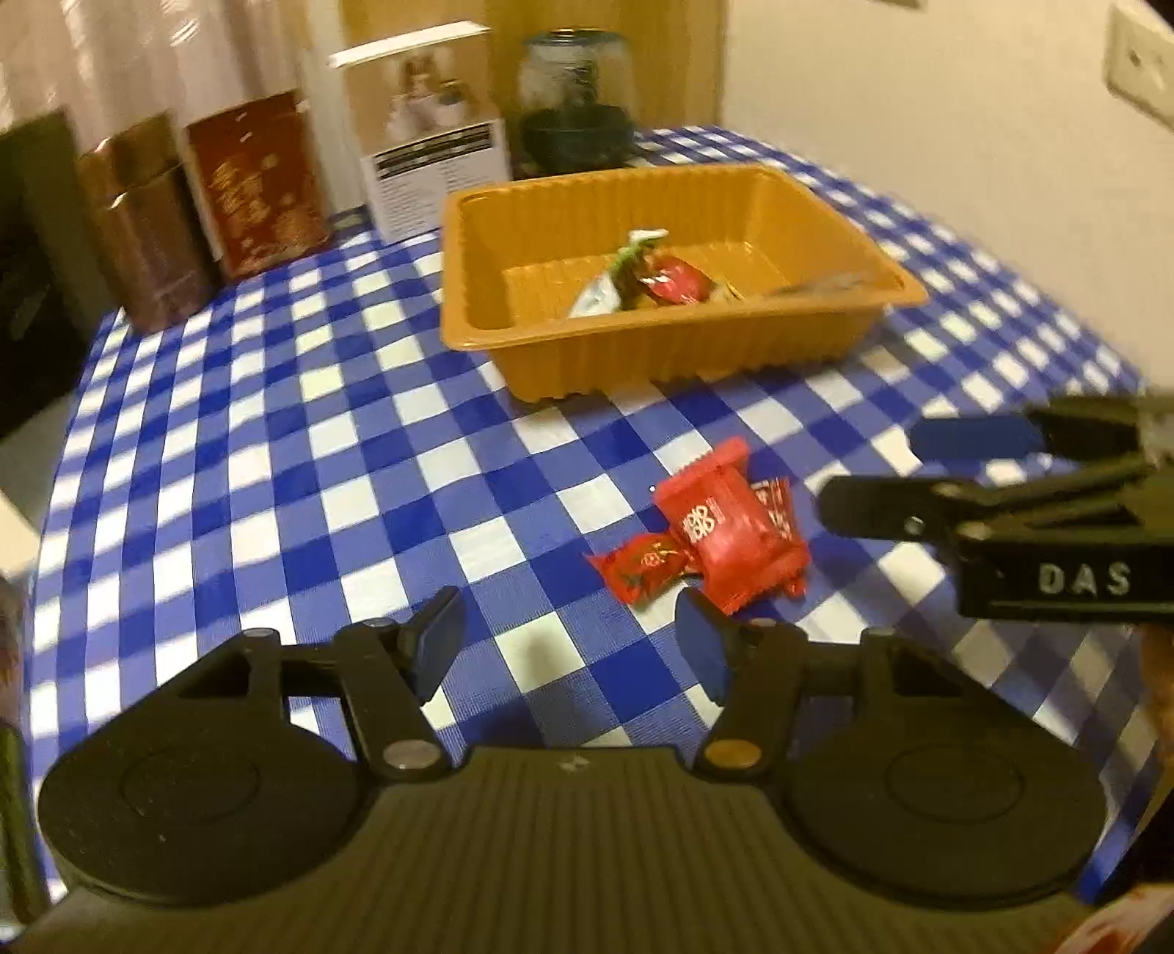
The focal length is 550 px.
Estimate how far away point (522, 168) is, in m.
0.562
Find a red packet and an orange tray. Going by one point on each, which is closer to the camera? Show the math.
Red packet: pixel (650, 561), depth ≈ 21.5 cm
Orange tray: pixel (523, 246), depth ≈ 39.9 cm
Comparison: 21.5 < 39.9
Closer: red packet
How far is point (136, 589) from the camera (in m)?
0.221
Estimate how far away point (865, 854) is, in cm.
3.9
